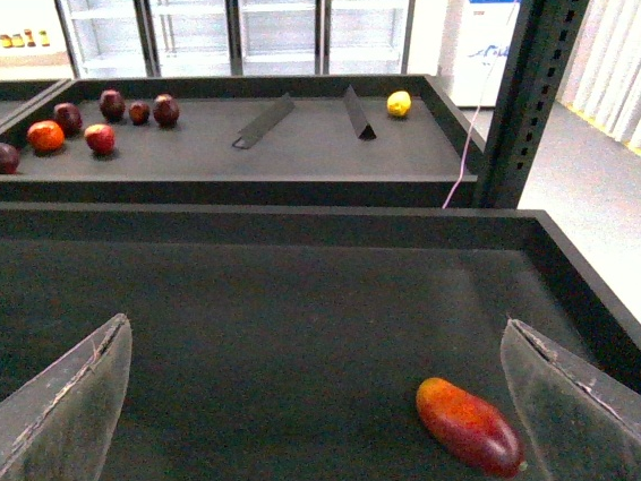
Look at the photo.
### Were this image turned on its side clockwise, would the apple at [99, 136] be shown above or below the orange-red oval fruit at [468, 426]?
above

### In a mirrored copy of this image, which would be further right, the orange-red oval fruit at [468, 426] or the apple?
the apple

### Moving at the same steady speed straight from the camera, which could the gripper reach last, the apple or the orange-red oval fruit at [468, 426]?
the apple

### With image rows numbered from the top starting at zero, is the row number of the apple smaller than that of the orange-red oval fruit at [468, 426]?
yes

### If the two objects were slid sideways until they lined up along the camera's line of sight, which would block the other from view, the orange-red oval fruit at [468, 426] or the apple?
the orange-red oval fruit

